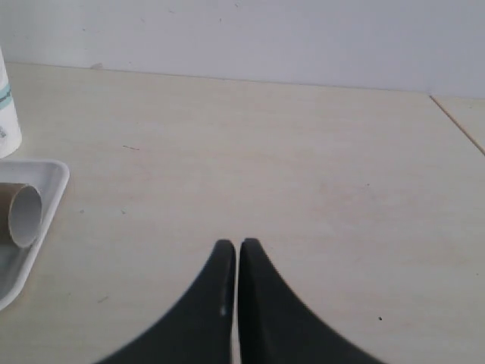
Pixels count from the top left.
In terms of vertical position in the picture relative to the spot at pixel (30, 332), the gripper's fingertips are further up.
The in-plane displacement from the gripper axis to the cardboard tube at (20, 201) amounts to 17.3 cm to the left and 5.8 cm down.
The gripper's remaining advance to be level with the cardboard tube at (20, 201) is 17.2 cm.
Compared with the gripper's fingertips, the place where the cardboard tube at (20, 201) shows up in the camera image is higher.
